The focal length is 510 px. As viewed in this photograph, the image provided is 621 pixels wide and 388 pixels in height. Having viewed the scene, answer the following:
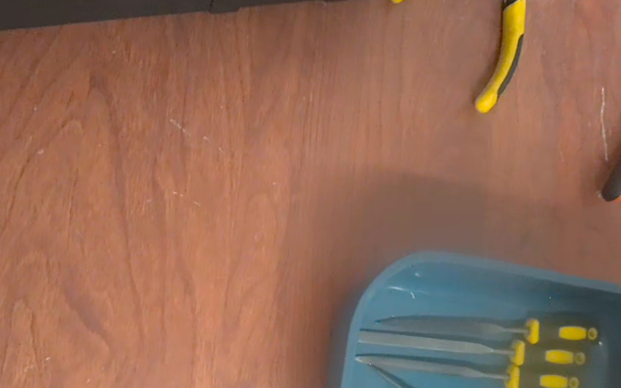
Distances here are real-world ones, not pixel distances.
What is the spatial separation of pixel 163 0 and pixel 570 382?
0.345 meters

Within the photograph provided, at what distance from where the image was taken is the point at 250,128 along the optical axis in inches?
12.81

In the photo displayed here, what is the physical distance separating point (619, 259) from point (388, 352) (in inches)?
8.33

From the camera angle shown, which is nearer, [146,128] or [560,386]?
[146,128]

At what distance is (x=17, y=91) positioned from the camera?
296 mm

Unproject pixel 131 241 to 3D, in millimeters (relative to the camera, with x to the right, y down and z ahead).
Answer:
(-100, 28, 297)

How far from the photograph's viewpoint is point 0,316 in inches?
10.82

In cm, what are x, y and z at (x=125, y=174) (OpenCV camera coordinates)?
(-10.2, -0.7, 30.2)

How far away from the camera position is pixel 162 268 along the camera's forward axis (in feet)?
0.980

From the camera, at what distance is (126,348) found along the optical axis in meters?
0.287

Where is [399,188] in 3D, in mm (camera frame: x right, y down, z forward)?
(61, -1, 345)

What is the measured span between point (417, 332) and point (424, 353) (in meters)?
0.015

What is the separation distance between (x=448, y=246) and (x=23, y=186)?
257mm

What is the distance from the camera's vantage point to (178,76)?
0.319 meters

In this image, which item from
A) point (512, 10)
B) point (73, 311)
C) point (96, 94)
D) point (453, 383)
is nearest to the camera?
point (73, 311)

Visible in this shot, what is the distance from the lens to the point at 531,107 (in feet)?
1.257

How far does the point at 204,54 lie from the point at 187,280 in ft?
0.409

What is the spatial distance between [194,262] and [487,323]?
20.0 centimetres

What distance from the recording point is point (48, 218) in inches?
11.37

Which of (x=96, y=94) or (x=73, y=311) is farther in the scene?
(x=96, y=94)

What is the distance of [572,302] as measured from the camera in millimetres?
347

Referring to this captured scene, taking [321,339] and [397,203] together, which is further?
[397,203]

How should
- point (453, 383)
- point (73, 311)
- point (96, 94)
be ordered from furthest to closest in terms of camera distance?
point (453, 383), point (96, 94), point (73, 311)
